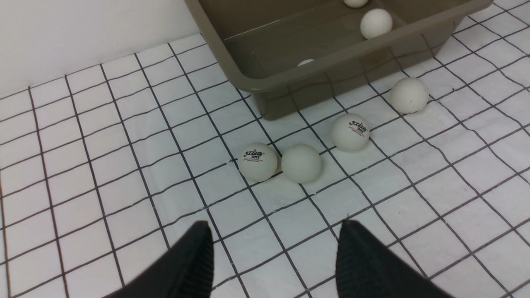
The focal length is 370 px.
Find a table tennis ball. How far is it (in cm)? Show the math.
Position in the image: (300, 159)
Edges: (281, 163), (321, 163)
Size in pixels = 321 - 281 = 40 px
Real size ≈ 3.9 cm
Distance = focal length * real size / size in pixels = 370 * 3.9 / 40 = 36.1 cm
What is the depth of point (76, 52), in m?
0.493
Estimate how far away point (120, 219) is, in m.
0.371
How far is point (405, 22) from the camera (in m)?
0.513
